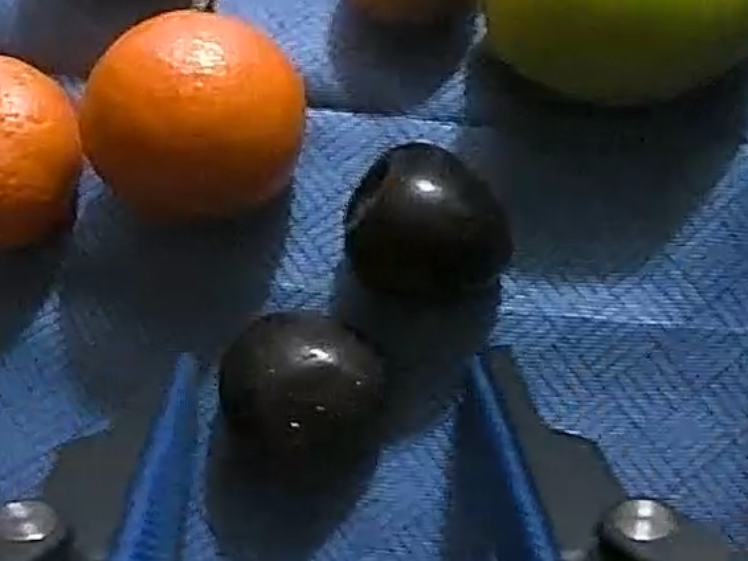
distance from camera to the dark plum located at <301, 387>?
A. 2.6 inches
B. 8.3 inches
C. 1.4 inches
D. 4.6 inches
D
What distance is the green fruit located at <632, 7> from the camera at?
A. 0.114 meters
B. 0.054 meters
A
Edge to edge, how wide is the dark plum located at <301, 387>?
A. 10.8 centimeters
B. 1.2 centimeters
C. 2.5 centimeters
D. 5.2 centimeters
C
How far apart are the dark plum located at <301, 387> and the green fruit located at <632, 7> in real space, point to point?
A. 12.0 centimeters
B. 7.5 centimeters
B
